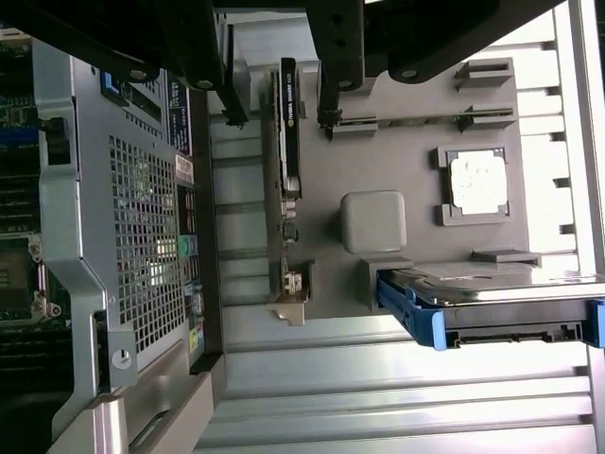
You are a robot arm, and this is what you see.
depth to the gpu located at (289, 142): 24 cm.
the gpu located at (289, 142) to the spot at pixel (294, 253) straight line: 10 cm.
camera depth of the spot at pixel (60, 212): 15 cm.
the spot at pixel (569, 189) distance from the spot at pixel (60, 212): 37 cm.
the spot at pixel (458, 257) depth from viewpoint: 31 cm.
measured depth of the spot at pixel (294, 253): 31 cm.
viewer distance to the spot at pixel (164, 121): 30 cm.
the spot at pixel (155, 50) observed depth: 10 cm.
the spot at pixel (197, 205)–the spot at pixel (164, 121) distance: 7 cm.
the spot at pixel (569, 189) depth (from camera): 32 cm.
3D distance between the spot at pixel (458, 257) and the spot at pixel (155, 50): 28 cm.
